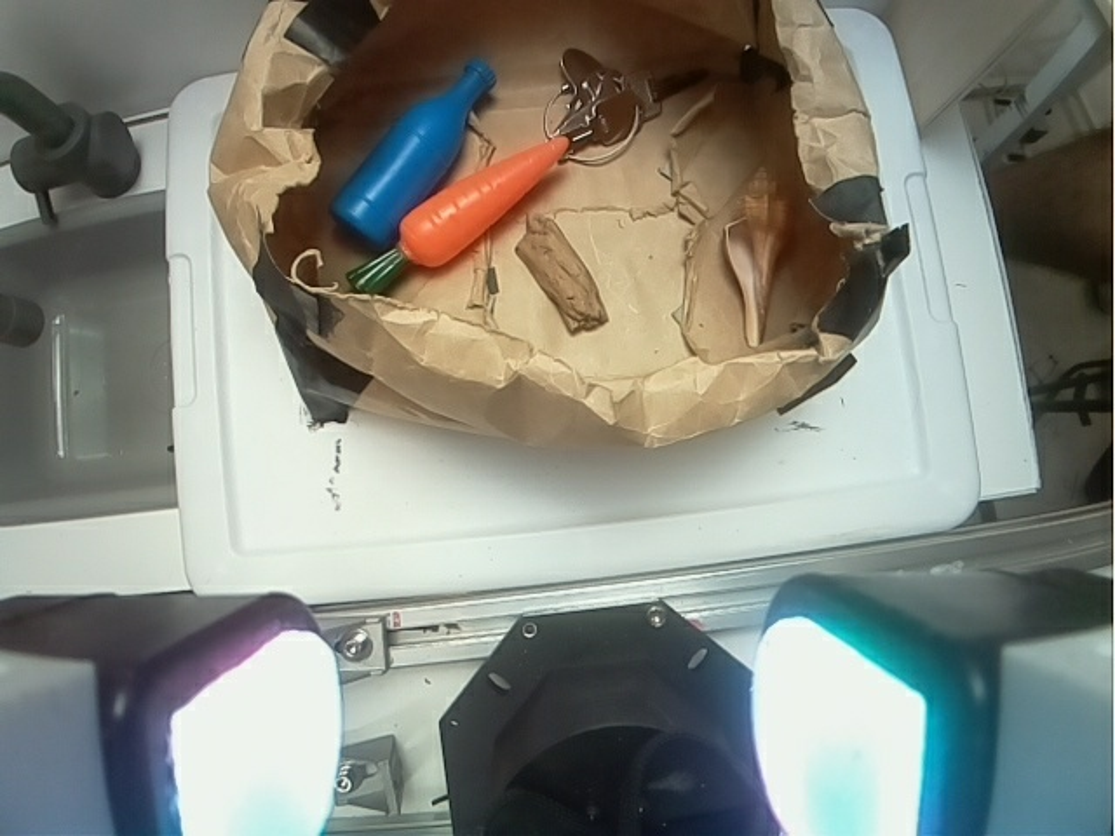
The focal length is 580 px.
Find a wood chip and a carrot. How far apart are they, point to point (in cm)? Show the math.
Wood chip: pixel (561, 272), depth ~ 29.3 cm
Carrot: pixel (483, 199), depth ~ 28.1 cm
Gap in the image plane ~ 5.1 cm
Depth gap = 29.3 - 28.1 = 1.2 cm
Straight-line distance = sqrt(gap in the image plane**2 + depth gap**2) = sqrt(5.1**2 + 1.2**2) = 5.2 cm
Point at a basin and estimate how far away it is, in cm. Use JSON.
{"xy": [87, 384], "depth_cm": 30.2}
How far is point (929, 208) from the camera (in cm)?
30.4
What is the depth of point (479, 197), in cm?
28.0
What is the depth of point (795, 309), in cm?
27.2
